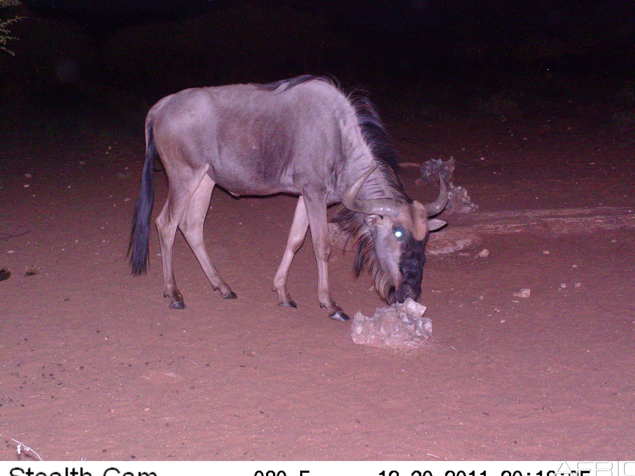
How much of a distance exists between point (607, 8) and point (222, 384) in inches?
1142

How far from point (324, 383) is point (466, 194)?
436 centimetres

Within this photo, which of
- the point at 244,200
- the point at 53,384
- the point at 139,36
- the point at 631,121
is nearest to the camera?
the point at 53,384

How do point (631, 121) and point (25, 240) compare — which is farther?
point (631, 121)

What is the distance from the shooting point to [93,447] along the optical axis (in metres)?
3.53

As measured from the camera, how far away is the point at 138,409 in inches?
155

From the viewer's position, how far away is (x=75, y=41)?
25.3 m

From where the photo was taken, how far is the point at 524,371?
14.2 feet

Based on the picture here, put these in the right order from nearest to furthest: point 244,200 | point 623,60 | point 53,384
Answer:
point 53,384 < point 244,200 < point 623,60

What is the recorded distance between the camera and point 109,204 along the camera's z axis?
8.24m

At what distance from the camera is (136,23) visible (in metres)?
30.0

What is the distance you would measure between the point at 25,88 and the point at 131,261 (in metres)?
15.8

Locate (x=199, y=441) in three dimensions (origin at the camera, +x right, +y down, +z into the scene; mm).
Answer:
(-687, 1186, 3598)

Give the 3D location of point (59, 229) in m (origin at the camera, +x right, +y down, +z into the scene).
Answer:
(-3.03, -0.10, 7.26)

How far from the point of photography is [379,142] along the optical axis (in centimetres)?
531

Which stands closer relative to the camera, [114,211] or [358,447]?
[358,447]

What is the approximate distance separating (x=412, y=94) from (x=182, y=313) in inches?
529

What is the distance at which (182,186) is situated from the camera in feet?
18.6

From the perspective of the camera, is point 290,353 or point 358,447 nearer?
point 358,447

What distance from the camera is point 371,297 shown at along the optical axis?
5746 mm

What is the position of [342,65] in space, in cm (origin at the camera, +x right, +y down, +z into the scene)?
(95, -657, 2310)

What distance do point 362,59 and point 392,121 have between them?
36.5ft

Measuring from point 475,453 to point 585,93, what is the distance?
47.3 ft
